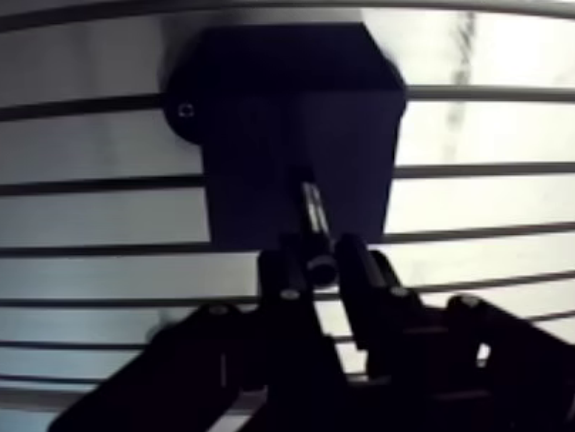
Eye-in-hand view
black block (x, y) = <292, 100>
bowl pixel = bowl not found
